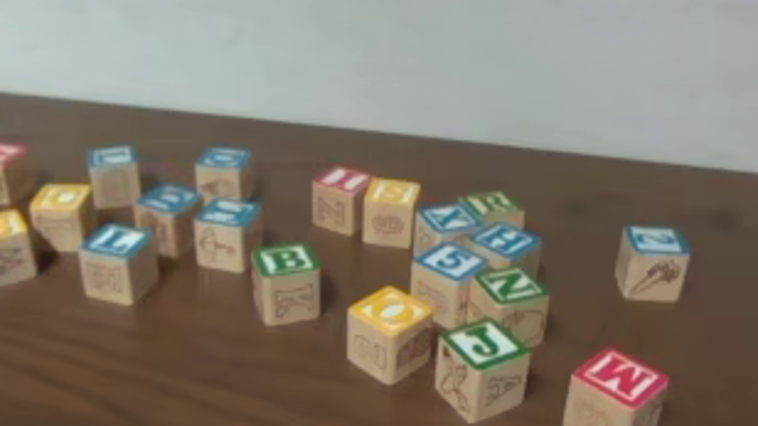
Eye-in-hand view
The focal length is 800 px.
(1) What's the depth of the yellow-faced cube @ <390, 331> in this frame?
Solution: around 36.4 cm
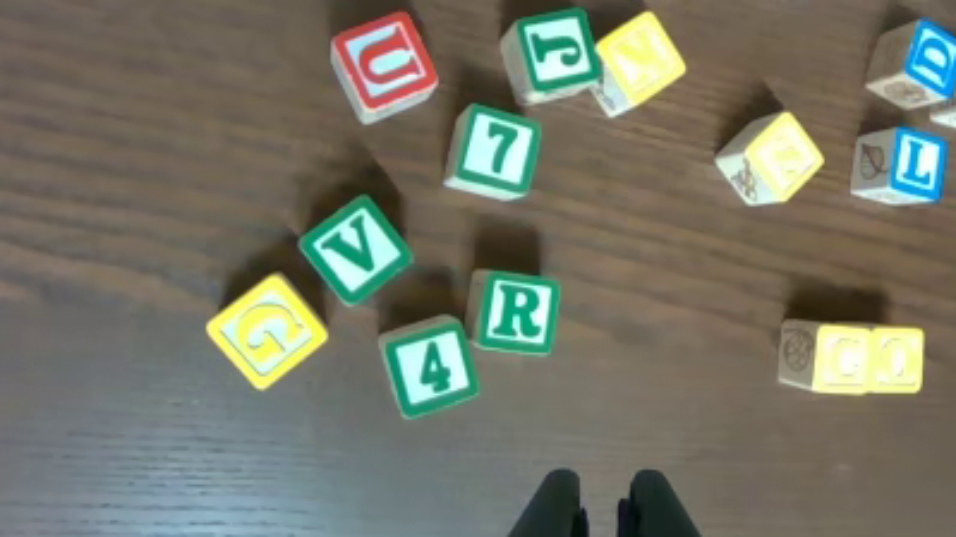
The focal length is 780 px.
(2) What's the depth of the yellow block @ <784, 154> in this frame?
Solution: around 34.6 cm
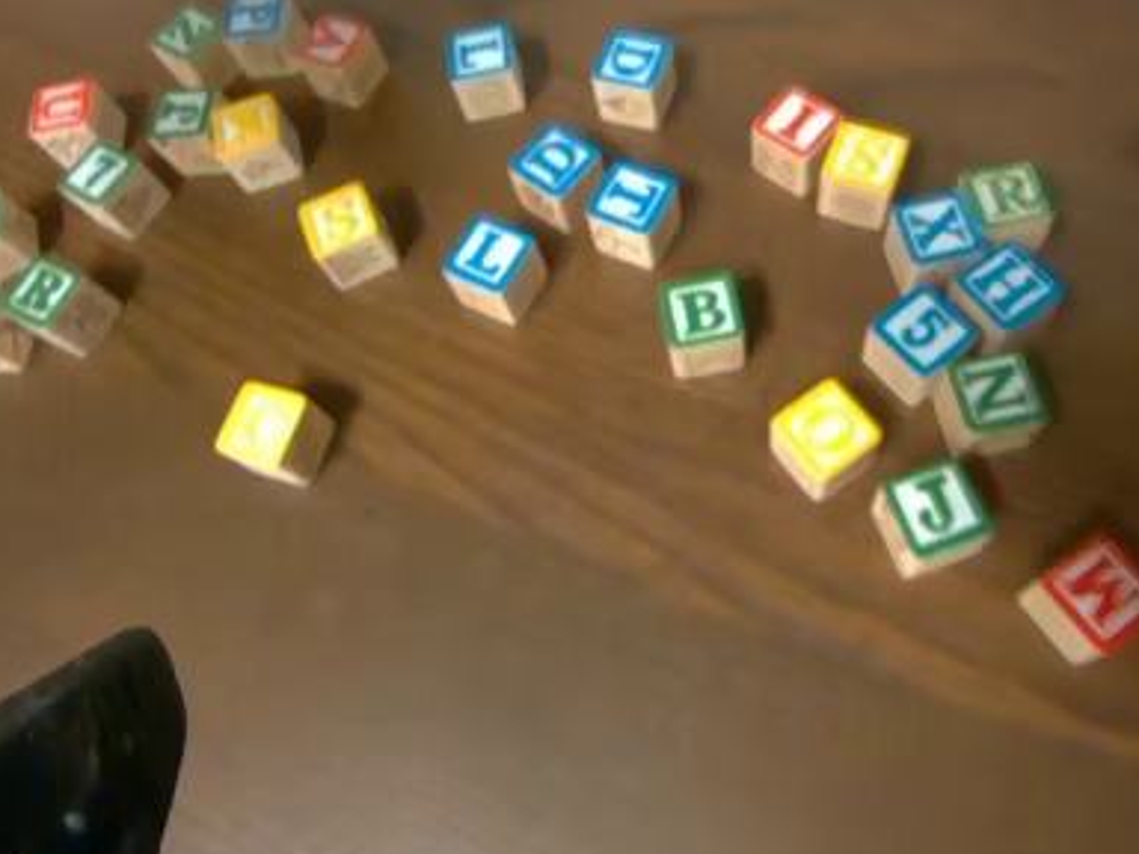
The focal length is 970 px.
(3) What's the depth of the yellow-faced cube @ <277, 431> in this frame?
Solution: around 38.2 cm
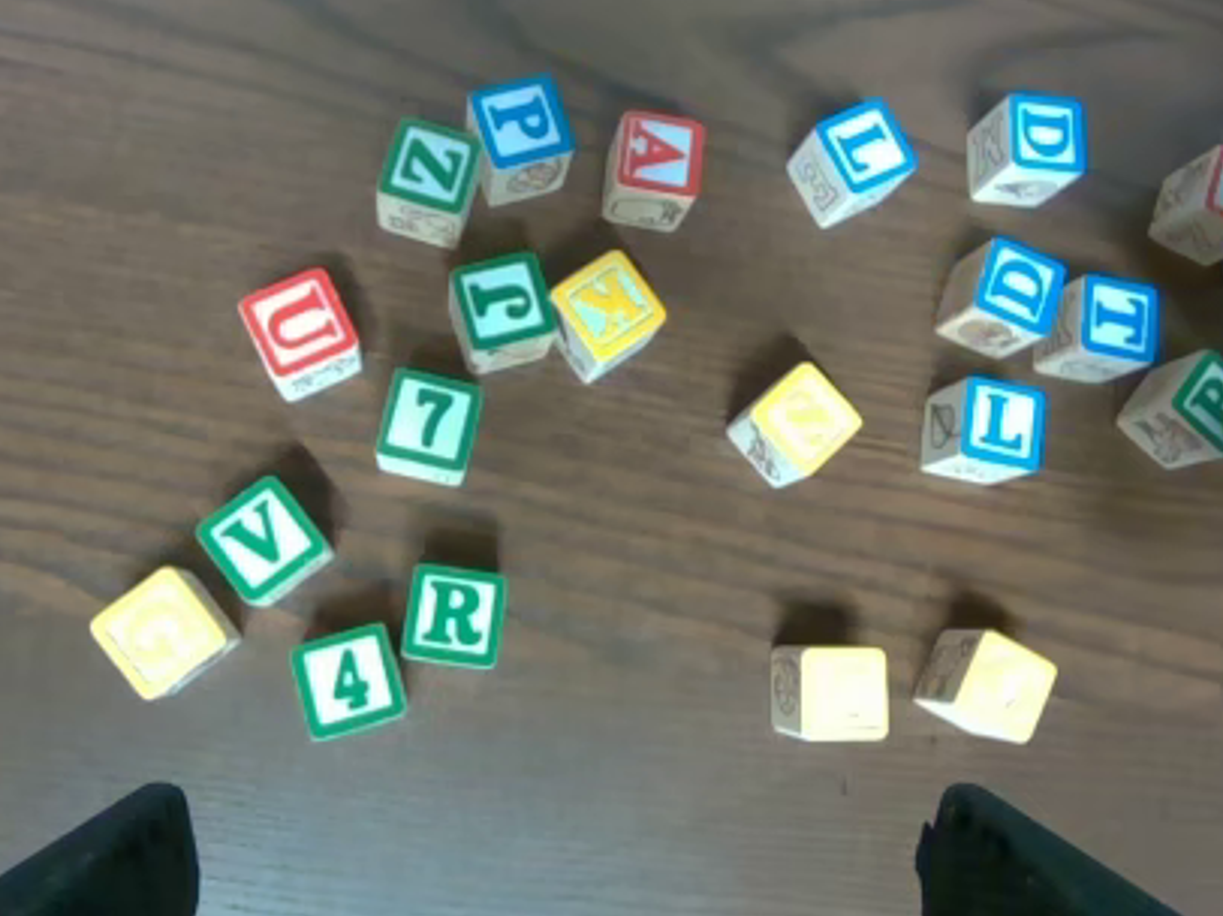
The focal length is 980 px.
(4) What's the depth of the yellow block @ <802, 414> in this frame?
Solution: around 33.6 cm
